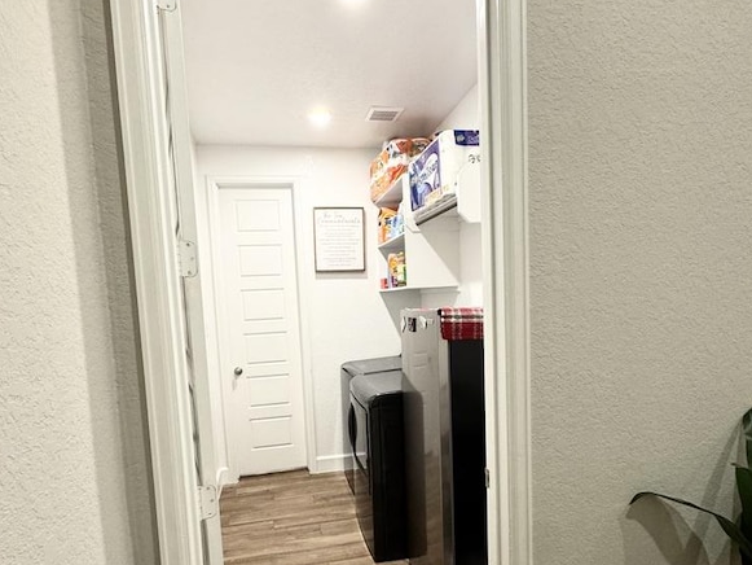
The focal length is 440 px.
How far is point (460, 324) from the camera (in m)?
1.598
